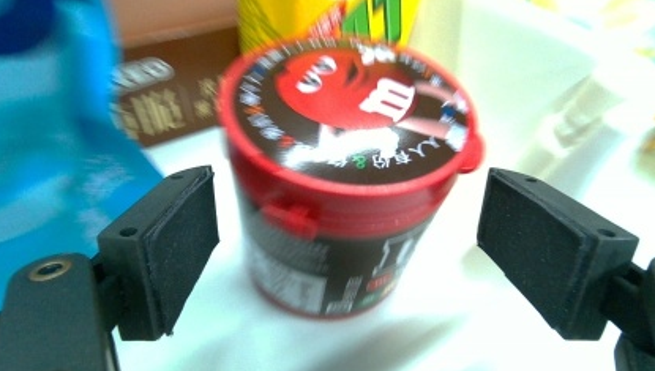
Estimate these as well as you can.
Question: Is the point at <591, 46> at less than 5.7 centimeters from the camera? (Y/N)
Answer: N.

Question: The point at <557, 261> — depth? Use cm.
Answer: 7 centimeters.

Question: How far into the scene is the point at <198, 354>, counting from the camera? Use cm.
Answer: 11 centimeters.

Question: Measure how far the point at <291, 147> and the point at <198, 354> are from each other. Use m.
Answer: 0.08 meters.

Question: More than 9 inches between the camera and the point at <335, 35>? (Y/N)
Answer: N.

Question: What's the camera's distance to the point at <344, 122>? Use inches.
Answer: 3 inches.

